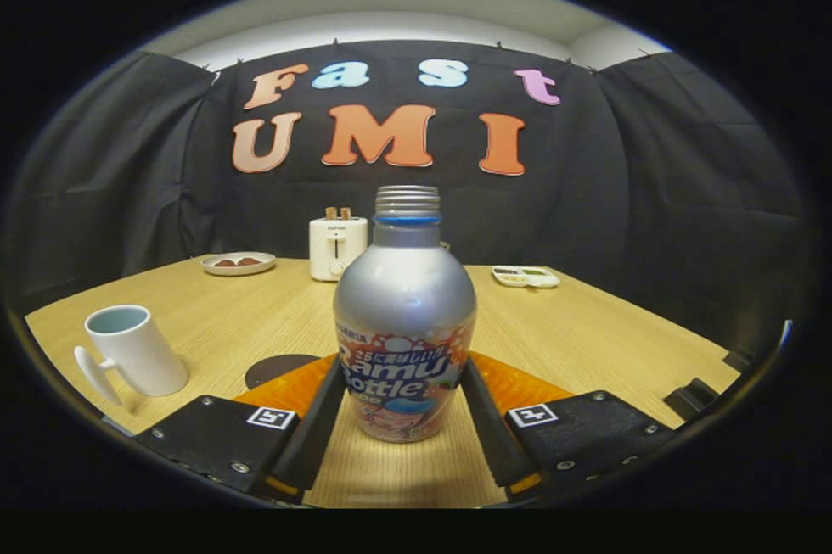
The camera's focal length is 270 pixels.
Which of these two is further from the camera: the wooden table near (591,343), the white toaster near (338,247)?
The white toaster is the more distant one.
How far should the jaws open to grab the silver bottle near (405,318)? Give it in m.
That'd be about 0.063 m.
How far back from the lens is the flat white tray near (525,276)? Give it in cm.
Roughly 62.4 cm.
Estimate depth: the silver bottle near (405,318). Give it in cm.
About 10.3 cm from the camera.
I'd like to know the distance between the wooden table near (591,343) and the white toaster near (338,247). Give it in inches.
About 21.7 in apart.
